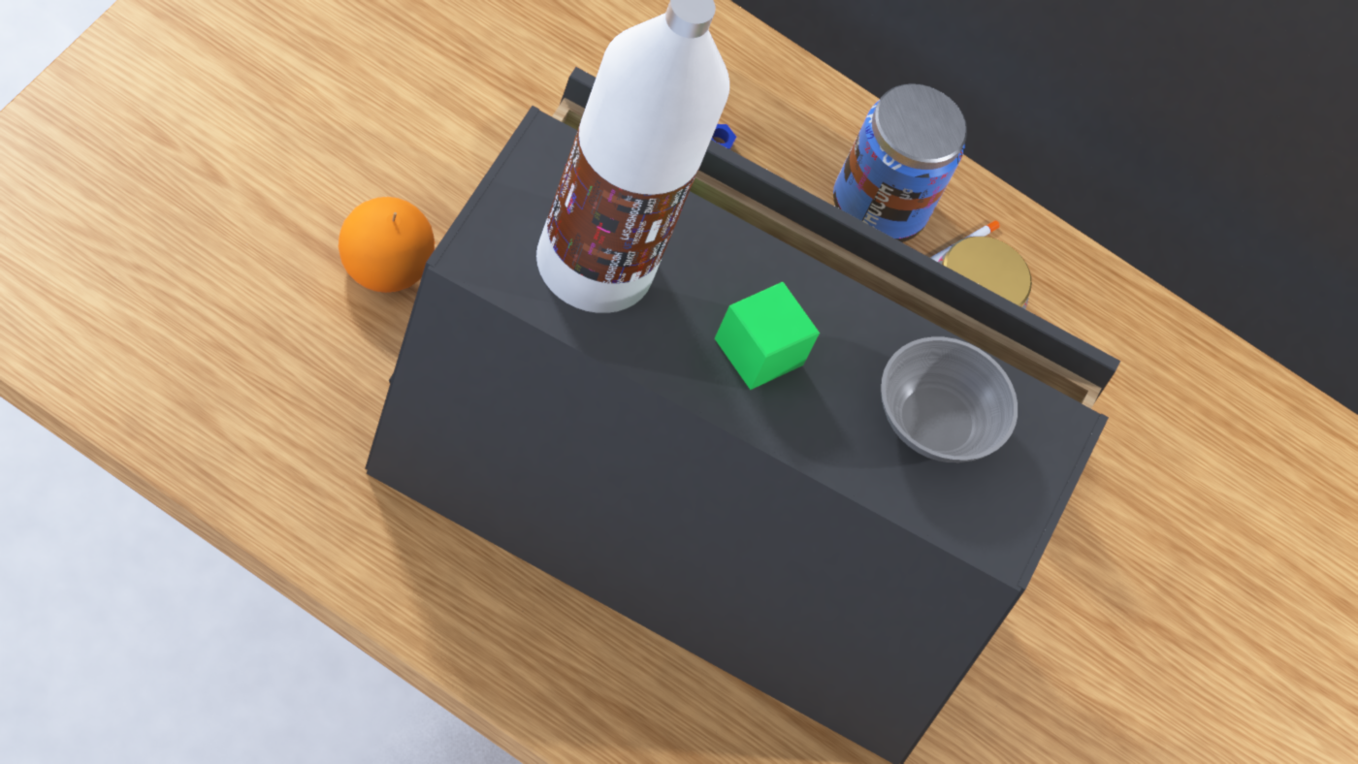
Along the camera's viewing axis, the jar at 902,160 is 2.7 m out.
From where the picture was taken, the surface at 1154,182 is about 2.9 m away.
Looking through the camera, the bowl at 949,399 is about 2.3 m away.
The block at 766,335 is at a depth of 2.3 m.
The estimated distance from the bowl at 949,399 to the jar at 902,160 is 0.4 m.
